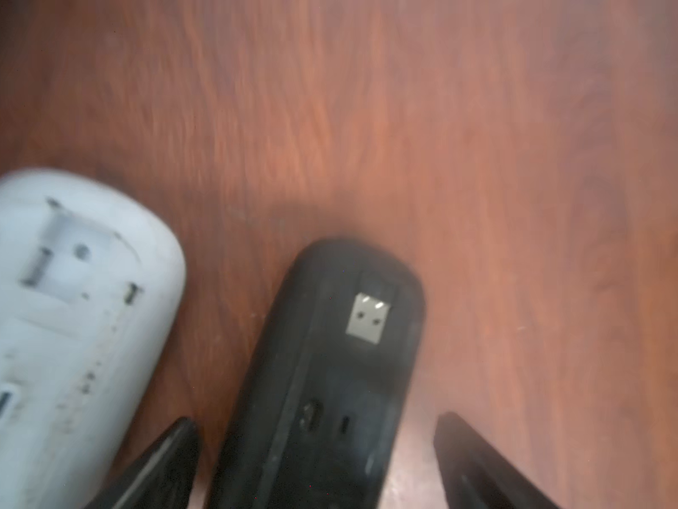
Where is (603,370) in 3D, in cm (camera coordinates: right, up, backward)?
(13.9, -5.7, -15.8)

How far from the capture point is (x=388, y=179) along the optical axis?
0.129 metres

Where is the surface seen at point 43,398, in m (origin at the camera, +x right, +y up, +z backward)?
(-0.074, -0.034, -0.066)

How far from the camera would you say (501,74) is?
0.155 metres

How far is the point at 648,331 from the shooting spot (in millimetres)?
170

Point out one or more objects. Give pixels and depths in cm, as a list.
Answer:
- upturned white mouse [38,330]: 6.7 cm
- black mouse [338,361]: 8.8 cm
- wooden table [492,176]: 14.7 cm

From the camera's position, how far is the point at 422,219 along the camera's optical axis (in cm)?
13.3

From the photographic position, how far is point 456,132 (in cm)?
14.3

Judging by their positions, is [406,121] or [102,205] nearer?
[102,205]

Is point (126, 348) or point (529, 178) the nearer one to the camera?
point (126, 348)

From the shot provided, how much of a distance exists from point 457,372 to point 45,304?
14.8 cm

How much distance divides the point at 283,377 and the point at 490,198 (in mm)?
125

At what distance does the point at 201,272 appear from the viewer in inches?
4.00

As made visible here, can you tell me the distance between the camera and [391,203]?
5.07 inches

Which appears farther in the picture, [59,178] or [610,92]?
[610,92]

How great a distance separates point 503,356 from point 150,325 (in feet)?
0.487

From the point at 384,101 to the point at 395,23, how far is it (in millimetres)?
37

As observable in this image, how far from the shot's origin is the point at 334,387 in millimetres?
86
